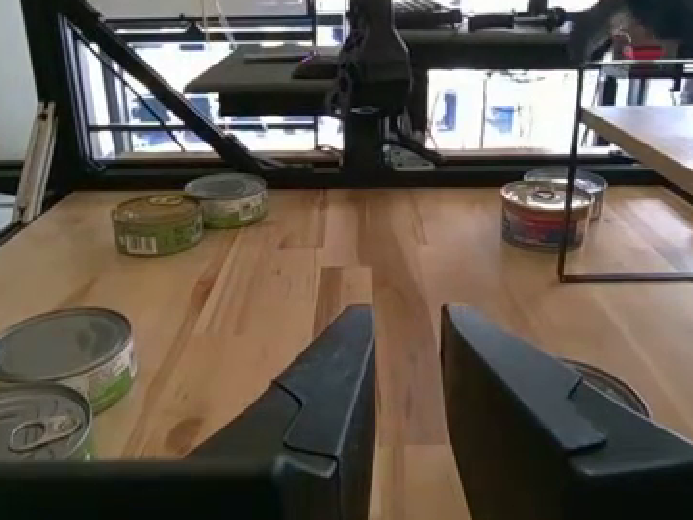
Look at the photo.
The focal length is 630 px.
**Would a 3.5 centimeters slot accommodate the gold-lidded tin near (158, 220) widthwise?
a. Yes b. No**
b.

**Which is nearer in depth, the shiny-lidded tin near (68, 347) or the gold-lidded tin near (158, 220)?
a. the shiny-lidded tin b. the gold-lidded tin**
a.

